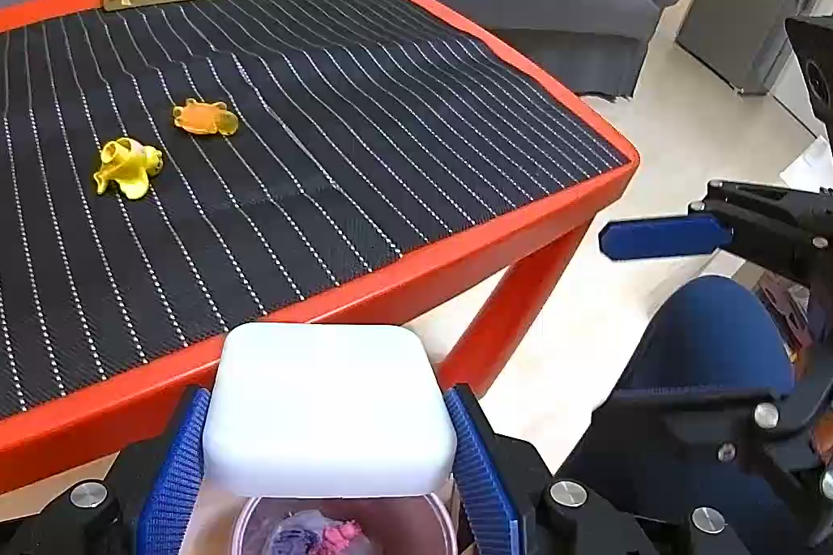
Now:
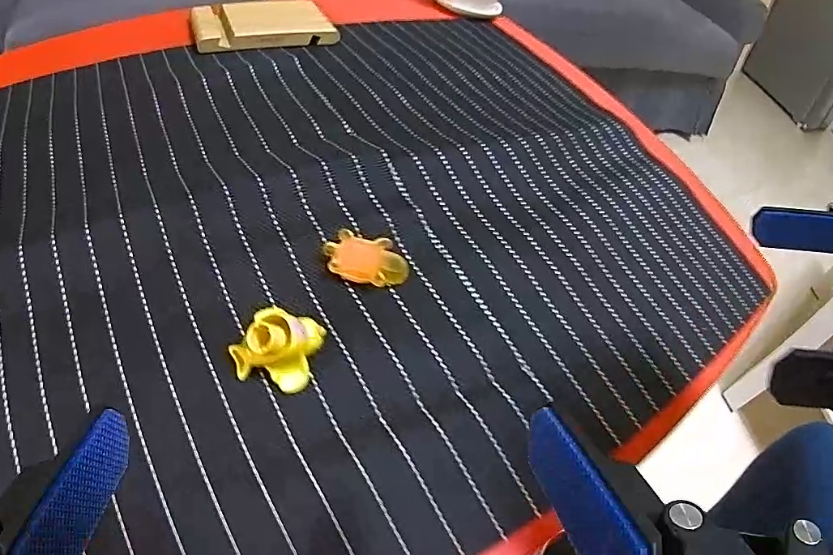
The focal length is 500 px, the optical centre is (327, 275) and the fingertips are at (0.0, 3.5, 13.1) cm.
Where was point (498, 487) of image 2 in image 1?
[301, 264]
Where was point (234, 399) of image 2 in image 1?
[94, 209]
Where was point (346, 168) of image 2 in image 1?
[202, 68]
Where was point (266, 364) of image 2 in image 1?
[115, 174]
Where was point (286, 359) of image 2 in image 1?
[127, 168]
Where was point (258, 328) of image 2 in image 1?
[108, 147]
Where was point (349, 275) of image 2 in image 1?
[190, 127]
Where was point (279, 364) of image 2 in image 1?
[124, 174]
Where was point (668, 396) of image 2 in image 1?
[489, 216]
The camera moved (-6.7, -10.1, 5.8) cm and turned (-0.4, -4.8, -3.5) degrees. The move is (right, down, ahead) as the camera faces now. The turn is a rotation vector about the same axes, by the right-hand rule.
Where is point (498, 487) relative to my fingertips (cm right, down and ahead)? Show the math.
Match in image 1: (301, 264)
Lens distortion: too large to triangulate
Depth by eye ≈ 19.5 cm
Right of the camera ≈ 7.5 cm
Down from the camera ≈ 9.3 cm
Offset = (right, down, depth) - fingertips = (7.5, 9.3, 19.5) - (0.0, 3.5, 13.1) = (7.5, 5.8, 6.4) cm
Is that point where the fingertips would close? no
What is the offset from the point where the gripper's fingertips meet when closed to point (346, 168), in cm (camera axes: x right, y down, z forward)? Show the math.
Match in image 1: (202, 68)
Lens distortion: too large to triangulate
Depth by eye ≈ 29.4 cm
Right of the camera = (x - centre x) × depth / focal length = (346 - 327) × 29.4 / 500 = 1.1 cm
Down from the camera = (y - centre y) × depth / focal length = (168 - 275) × 29.4 / 500 = -6.3 cm
Offset = (right, down, depth) - fingertips = (1.1, -6.3, 29.4) - (0.0, 3.5, 13.1) = (1.1, -9.8, 16.3) cm
Is that point where the fingertips would close? no
